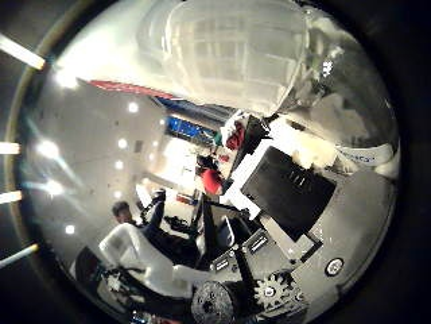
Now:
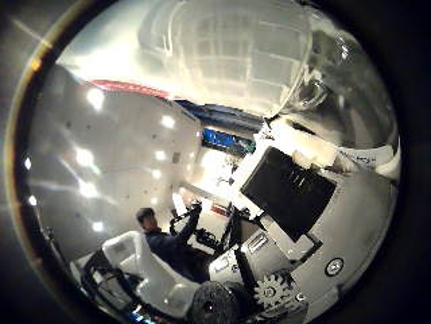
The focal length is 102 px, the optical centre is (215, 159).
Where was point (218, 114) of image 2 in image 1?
[186, 102]
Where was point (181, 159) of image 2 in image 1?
[143, 149]
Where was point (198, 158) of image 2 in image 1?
[162, 147]
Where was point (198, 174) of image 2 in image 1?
[161, 164]
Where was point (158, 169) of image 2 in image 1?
[120, 159]
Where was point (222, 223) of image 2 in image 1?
[190, 211]
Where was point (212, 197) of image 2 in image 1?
[176, 187]
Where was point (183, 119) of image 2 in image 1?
[148, 106]
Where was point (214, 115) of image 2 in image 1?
[184, 104]
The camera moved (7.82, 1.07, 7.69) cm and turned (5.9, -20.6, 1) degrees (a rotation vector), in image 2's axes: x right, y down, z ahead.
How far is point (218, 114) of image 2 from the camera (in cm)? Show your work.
In image 1: (186, 102)
Lens distortion: too large to triangulate
Estimated depth ≈ 505.2 cm
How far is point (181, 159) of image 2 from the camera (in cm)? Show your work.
In image 1: (143, 149)
Lens distortion: too large to triangulate
Estimated depth ≈ 544.2 cm
